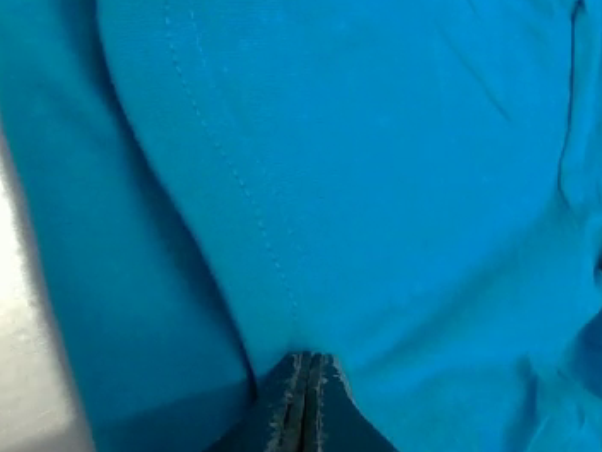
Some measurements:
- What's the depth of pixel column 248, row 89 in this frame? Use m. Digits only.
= 0.145
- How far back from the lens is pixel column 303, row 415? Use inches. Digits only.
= 4.1
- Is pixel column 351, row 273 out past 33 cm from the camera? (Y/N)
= N
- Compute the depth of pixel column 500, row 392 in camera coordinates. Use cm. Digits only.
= 19.4
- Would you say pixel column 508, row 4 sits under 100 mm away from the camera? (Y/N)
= N
